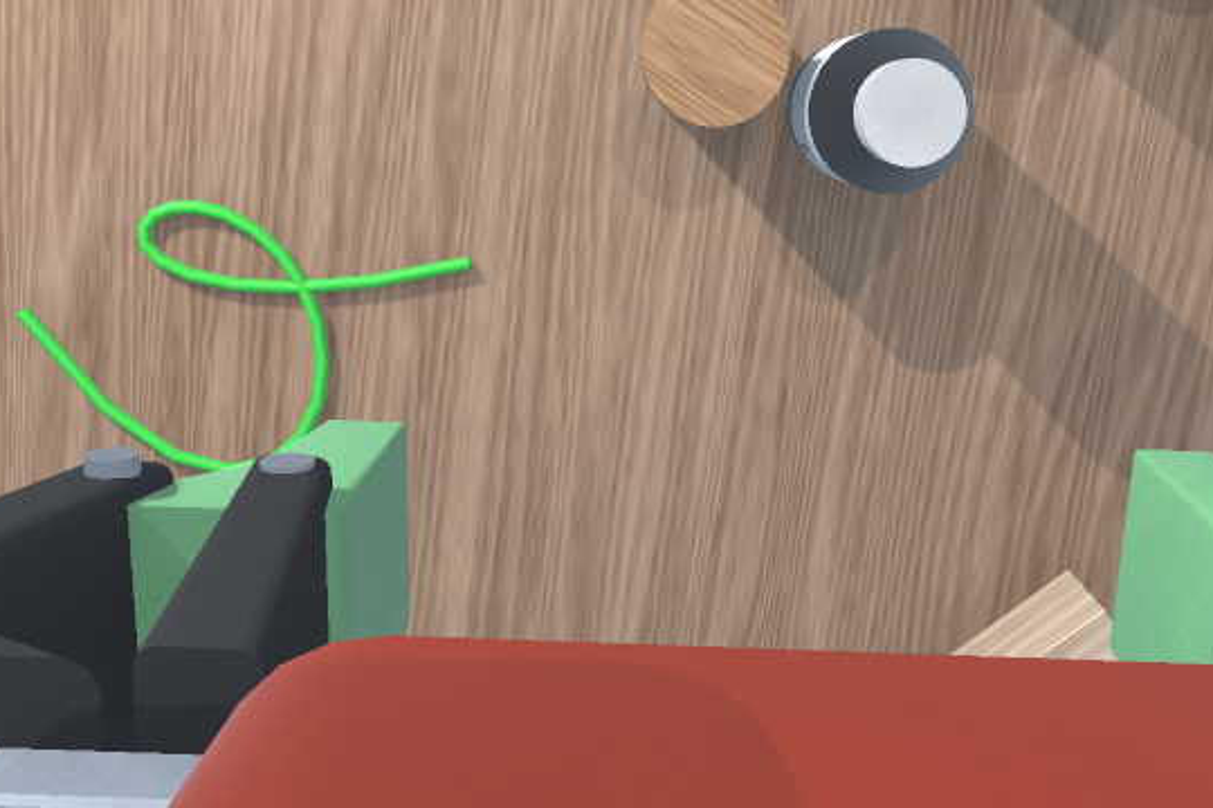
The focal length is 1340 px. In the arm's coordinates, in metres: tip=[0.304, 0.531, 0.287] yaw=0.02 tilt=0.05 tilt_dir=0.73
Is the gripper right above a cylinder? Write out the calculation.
Cylinder: at (715, 57)
Where the gripper would land: (675, 227)
Error right in the picture ≈ 0.008 m
Error up in the picture ≈ 0.058 m
Picture right, in the arm's axes = (cos(yaw), sin(yaw)) = (cos(0.02), sin(0.02)) = (1.000, 0.020)
Picture up, in the arm's axes = (-sin(yaw), cos(yaw)) = (-0.020, 1.000)
Move = error right × picture right + error up × picture up = 0.008 × (1.000, 0.020) + 0.058 × (-0.020, 1.000) = (0.007, 0.058) m
Goal = tip + move = (0.304, 0.531) + (0.007, 0.058) = (0.311, 0.589) m
Length of the move = √(0.007² + 0.058²) = 0.058 m
Lined up (within 0.02 m)? 0.058 ≥ 0.02, so no
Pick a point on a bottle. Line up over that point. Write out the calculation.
Bottle: at (881, 111)
Where the gripper would land: (675, 227)
Error right in the picture ≈ 0.053 m
Error up in the picture ≈ 0.044 m
Picture right, in the arm's axes = (cos(yaw), sin(yaw)) = (cos(0.02), sin(0.02)) = (1.000, 0.020)
Picture up, in the arm's axes = (-sin(yaw), cos(yaw)) = (-0.020, 1.000)
Move = error right × picture right + error up × picture up = 0.053 × (1.000, 0.020) + 0.044 × (-0.020, 1.000) = (0.052, 0.045) m
Goal = tip + move = (0.304, 0.531) + (0.052, 0.045) = (0.356, 0.576) m
Length of the move = √(0.052² + 0.045²) = 0.069 m
Lined up before moving (within 0.02 m)? 0.069 ≥ 0.02, so no
